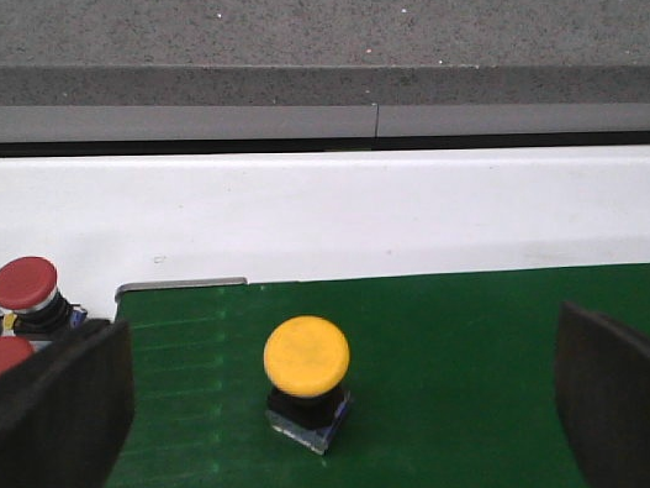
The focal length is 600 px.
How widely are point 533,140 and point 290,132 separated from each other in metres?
0.226

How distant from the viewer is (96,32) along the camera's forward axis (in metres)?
0.498

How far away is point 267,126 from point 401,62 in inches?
5.28

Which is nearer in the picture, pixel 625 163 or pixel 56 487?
pixel 56 487

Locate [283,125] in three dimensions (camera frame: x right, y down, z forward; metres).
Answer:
(-0.037, -0.106, 0.537)

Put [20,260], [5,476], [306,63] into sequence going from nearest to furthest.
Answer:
1. [5,476]
2. [20,260]
3. [306,63]

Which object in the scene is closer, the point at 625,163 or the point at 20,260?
the point at 20,260

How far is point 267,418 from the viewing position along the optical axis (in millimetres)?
328

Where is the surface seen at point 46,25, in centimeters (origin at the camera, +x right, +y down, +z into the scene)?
(-23.0, -18.1, 50.3)

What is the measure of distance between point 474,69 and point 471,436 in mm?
289

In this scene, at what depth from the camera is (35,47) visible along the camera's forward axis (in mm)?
485

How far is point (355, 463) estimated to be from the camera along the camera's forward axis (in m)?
0.313

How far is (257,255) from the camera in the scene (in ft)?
1.570

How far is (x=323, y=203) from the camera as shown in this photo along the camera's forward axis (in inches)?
20.18

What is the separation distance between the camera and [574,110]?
1.738 feet

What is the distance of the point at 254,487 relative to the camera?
1.008 ft

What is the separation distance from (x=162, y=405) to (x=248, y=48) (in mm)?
290

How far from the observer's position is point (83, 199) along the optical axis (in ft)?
1.685

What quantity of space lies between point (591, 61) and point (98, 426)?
493mm

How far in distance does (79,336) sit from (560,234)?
46.3cm

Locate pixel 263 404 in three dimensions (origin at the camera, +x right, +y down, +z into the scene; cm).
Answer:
(-3.3, 8.6, 33.4)

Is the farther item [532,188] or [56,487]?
[532,188]

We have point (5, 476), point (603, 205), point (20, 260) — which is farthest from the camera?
point (603, 205)
